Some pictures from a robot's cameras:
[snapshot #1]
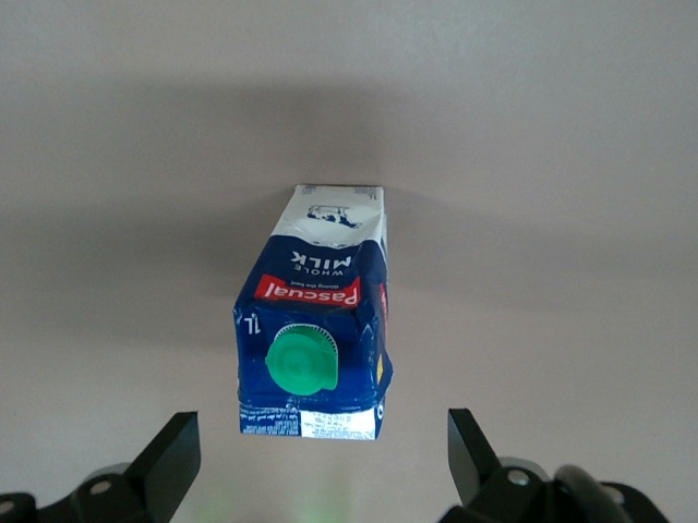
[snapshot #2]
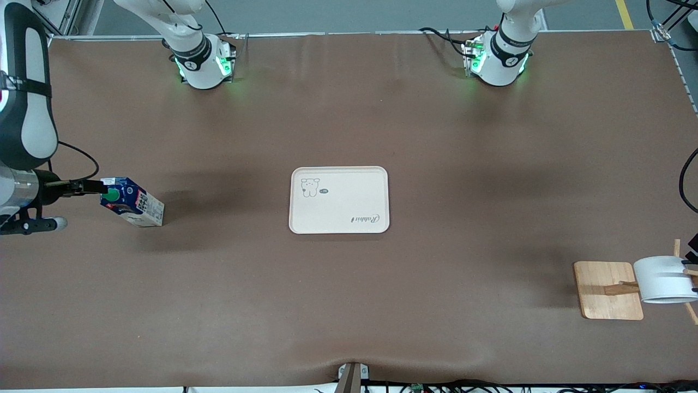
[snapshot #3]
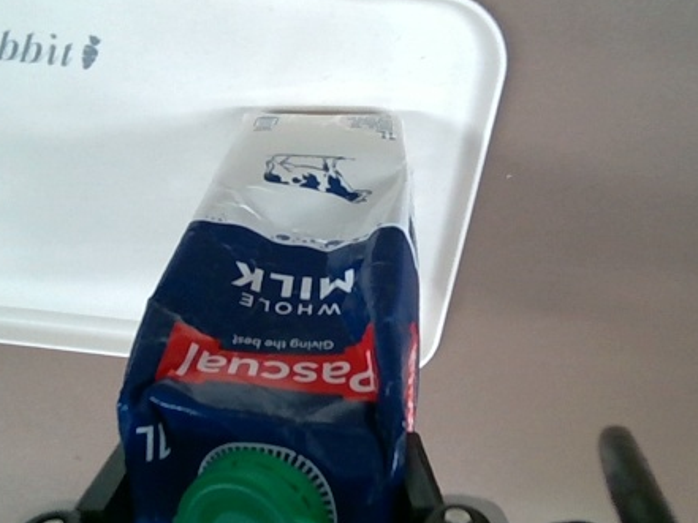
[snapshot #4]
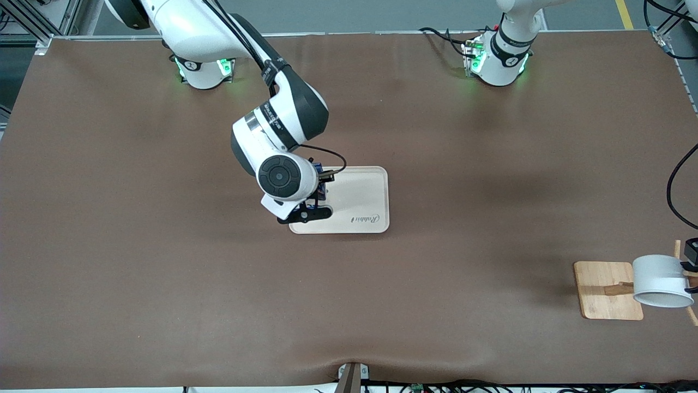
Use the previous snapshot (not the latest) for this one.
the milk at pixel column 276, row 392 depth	13.5 centimeters
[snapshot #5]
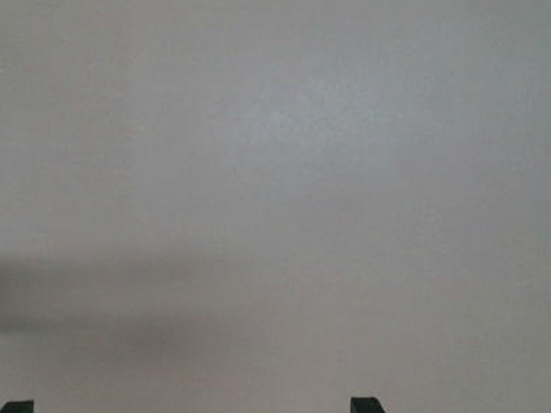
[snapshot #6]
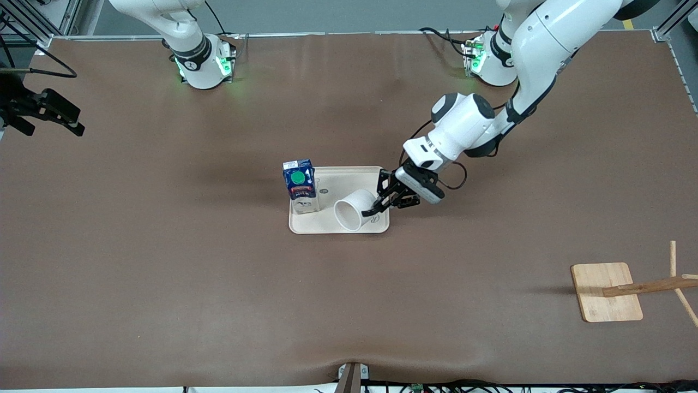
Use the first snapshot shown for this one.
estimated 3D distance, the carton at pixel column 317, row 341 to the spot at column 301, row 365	1.5 centimeters
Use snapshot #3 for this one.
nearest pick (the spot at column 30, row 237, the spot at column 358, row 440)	the spot at column 358, row 440
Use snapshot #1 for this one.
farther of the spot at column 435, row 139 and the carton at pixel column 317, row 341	the spot at column 435, row 139
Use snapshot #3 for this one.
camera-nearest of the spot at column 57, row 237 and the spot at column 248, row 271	the spot at column 248, row 271
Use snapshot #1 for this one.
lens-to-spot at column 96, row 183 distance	36.4 centimeters
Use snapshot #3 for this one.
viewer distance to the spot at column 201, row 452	13.1 centimeters
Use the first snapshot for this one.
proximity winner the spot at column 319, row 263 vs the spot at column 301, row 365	the spot at column 301, row 365
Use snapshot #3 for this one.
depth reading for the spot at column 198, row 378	13.5 centimeters
